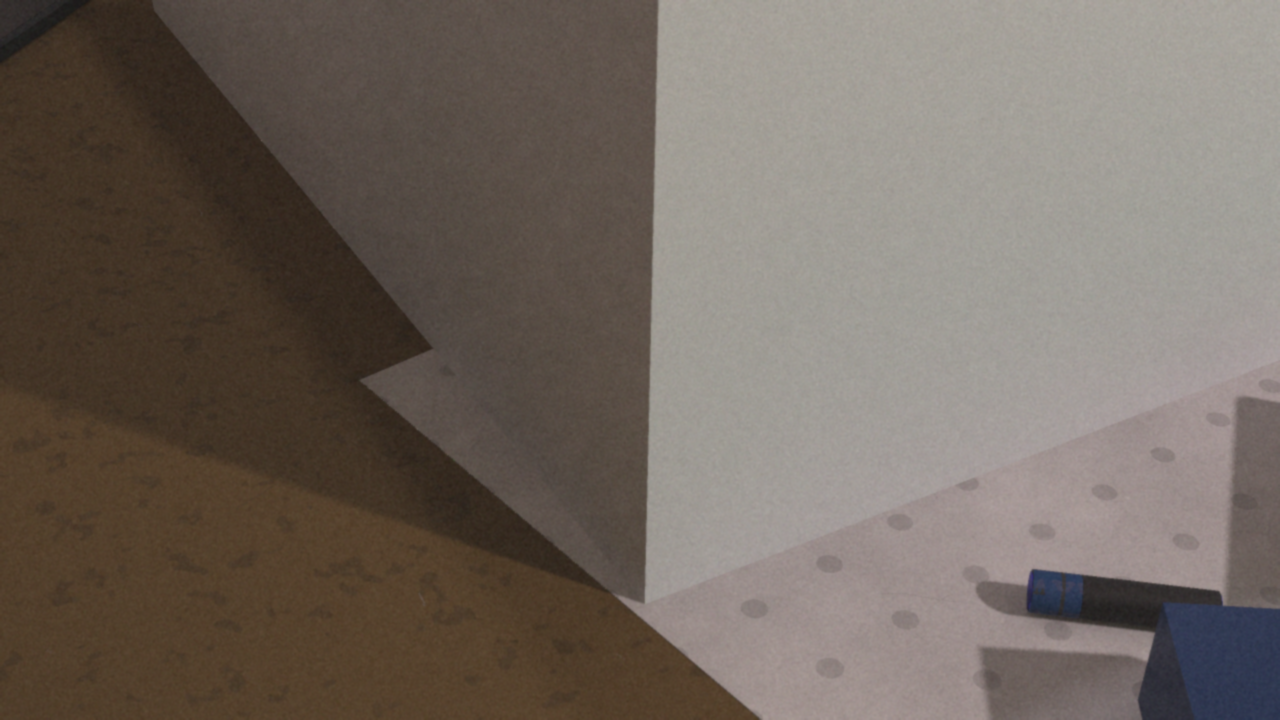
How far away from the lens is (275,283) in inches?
20.67

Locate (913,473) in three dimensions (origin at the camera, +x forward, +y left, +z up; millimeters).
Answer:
(437, -70, -29)

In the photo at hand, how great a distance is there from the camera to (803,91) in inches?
13.83

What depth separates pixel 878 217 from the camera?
382 mm

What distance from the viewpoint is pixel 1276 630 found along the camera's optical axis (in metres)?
0.36

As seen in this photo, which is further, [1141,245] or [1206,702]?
[1141,245]

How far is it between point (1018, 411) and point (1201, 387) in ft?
0.24

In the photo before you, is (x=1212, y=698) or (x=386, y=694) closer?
(x=1212, y=698)

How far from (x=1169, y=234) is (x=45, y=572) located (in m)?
0.30

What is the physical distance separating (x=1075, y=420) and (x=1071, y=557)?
50 millimetres

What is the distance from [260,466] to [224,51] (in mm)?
219

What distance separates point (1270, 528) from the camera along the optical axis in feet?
1.43

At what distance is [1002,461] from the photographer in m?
0.45

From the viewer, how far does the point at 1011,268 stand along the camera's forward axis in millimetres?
415

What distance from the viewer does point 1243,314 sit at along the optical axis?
477 millimetres

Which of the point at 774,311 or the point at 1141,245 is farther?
the point at 1141,245

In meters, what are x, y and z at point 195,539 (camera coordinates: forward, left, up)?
(0.427, 0.111, -0.045)

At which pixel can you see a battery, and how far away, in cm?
(1107, 597), 40.0 cm
